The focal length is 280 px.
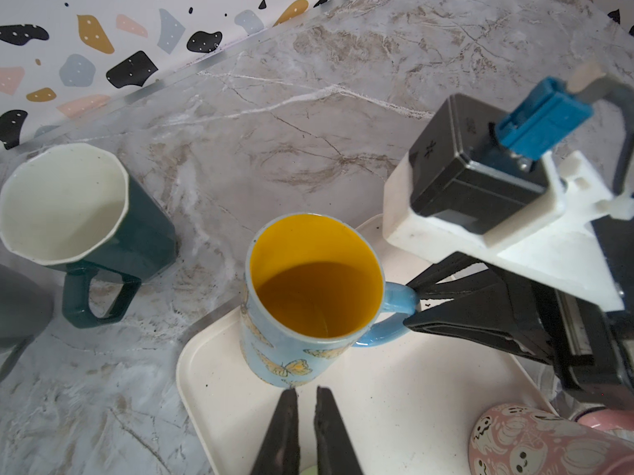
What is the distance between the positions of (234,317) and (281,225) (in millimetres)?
139

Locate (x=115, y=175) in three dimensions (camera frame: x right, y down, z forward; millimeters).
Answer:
(-155, -45, 215)

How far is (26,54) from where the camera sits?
0.950 feet

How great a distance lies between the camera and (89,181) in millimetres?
226

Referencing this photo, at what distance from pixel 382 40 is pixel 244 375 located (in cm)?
42.7

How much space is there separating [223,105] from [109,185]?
0.174m

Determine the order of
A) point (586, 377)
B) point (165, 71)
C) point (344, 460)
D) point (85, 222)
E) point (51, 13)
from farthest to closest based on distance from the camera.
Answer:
point (165, 71) > point (51, 13) > point (85, 222) > point (586, 377) > point (344, 460)

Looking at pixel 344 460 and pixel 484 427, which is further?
pixel 484 427

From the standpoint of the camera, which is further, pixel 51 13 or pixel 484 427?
pixel 51 13

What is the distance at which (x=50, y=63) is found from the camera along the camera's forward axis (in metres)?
0.306

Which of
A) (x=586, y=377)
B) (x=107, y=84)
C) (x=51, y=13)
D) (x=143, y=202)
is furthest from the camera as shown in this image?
(x=107, y=84)

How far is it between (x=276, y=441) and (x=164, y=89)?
403mm

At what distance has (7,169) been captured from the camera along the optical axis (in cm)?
31.1

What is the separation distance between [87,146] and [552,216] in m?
0.264

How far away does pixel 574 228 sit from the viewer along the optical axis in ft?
0.362

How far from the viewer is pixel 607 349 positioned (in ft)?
0.338

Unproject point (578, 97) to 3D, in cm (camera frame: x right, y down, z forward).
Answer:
(6.4, -3.2, 7.2)

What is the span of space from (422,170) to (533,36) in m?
0.483

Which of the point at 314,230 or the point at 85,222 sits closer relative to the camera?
the point at 314,230

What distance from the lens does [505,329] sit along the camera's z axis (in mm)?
129

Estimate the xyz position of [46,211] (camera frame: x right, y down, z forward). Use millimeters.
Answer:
(-205, -18, 210)

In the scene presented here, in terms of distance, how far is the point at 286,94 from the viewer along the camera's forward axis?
36.2 centimetres

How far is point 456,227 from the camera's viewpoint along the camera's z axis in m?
0.100
